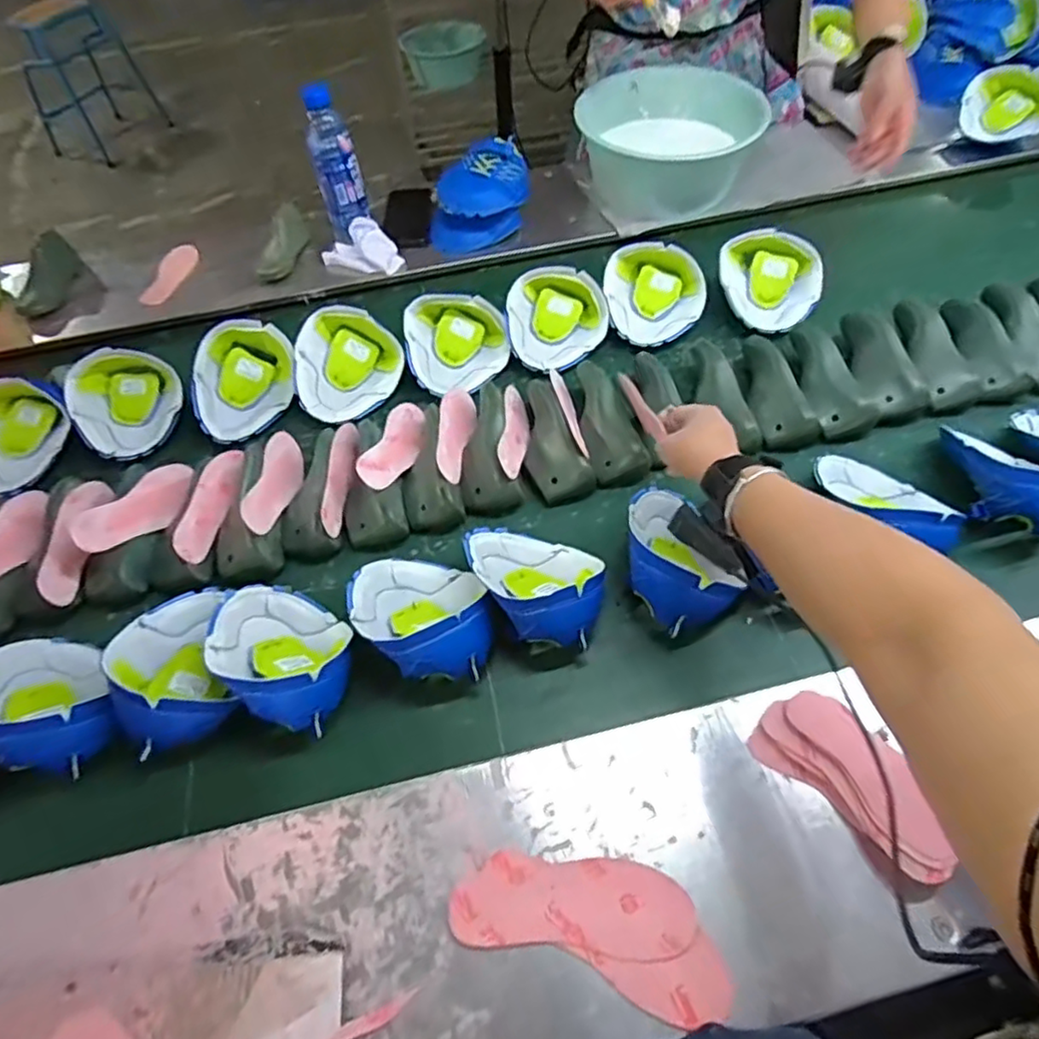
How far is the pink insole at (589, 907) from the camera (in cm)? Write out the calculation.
Opposite edges: (449, 899), (700, 922)
Real size ≈ 20.4 cm
Size in the image = √((700 - 449)² + (922 - 899)²) = 252 px
Focal length ≈ 640 px
Distance = focal length × real size / size in the image = 640 × 20.4 / 252 = 51.8 cm
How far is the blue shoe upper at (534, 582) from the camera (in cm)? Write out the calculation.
Opposite edges: (469, 566), (605, 566)
Real size ≈ 14.4 cm
Size in the image = 605 - 469 = 136 px
Distance = focal length × real size / size in the image = 640 × 14.4 / 136 = 67.8 cm
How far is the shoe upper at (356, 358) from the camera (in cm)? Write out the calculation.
Opposite edges: (340, 305), (340, 424)
Real size ≈ 16.6 cm
Size in the image = 424 - 305 = 119 px
Distance = focal length × real size / size in the image = 640 × 16.6 / 119 = 89.3 cm
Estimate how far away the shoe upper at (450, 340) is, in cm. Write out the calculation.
Opposite edges: (405, 345), (510, 345)
Real size ≈ 14.7 cm
Size in the image = 510 - 405 = 105 px
Distance = focal length × real size / size in the image = 640 × 14.7 / 105 = 89.6 cm
